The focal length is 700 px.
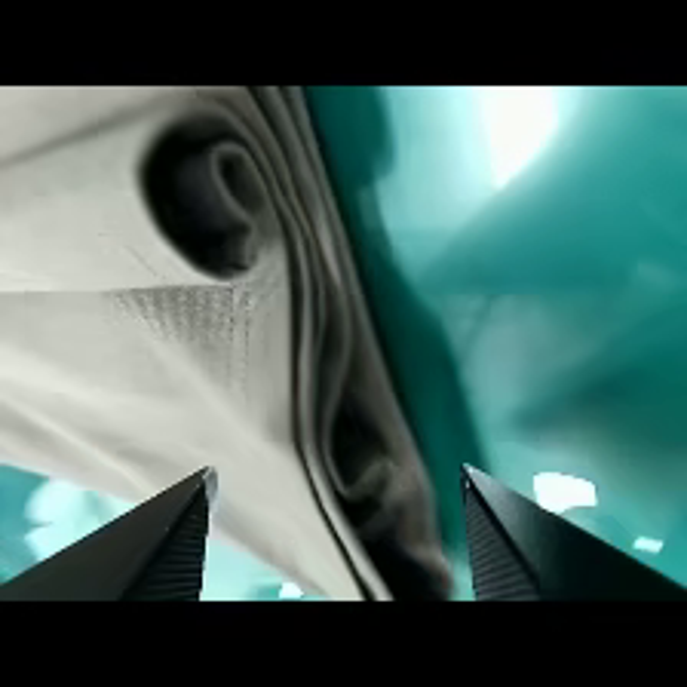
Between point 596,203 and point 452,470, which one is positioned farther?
point 452,470

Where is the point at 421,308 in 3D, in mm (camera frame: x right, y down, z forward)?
(29, -17, 165)

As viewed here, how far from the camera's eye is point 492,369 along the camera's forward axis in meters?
0.16

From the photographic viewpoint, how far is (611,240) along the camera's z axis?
5.09 inches

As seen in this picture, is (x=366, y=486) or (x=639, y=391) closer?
(x=639, y=391)

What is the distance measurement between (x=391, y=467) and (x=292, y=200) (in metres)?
0.08

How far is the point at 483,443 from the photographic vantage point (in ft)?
0.59

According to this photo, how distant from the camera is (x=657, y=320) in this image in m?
0.13

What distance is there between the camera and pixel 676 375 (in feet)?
0.45

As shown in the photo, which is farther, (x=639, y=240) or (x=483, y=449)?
(x=483, y=449)

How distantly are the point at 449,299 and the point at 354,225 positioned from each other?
2.7 cm

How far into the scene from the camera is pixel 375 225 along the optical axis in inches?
6.20

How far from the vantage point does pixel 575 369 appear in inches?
5.94

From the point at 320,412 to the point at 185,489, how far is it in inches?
1.95

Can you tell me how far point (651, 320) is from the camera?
0.13 meters

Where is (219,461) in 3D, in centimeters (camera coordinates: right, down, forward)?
(-2.5, 2.5, 22.3)

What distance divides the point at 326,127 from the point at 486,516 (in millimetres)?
90

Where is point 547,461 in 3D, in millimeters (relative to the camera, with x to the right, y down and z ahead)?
(60, 19, 171)

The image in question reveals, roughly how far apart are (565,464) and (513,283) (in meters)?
0.05

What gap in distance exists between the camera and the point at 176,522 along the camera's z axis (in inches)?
5.36

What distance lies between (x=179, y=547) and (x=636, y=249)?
0.338 feet
